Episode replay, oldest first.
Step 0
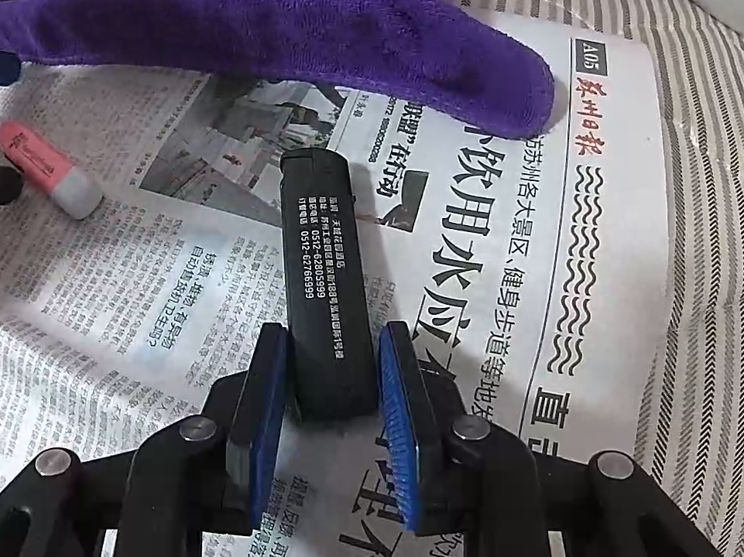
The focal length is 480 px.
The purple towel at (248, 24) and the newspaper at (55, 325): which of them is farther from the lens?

The purple towel.

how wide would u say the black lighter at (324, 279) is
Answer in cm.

2.0 cm.

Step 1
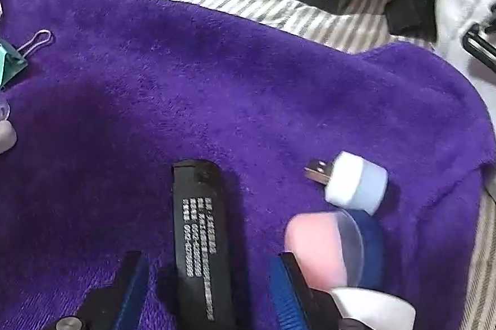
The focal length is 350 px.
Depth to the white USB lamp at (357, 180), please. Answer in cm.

13.0 cm.

